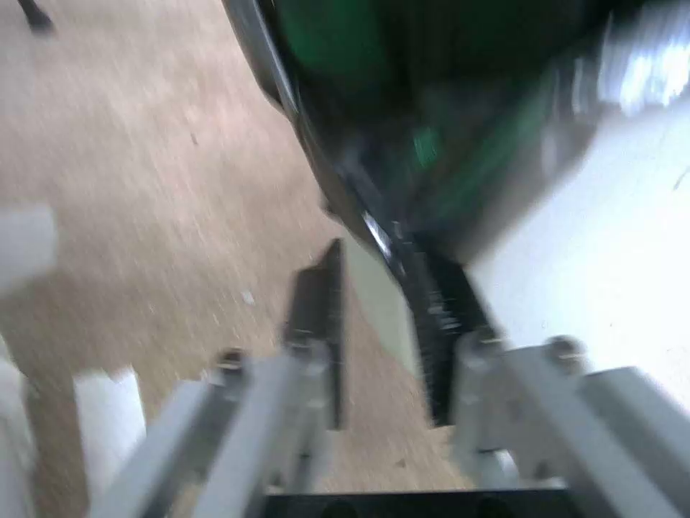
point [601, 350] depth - 0.47 metres
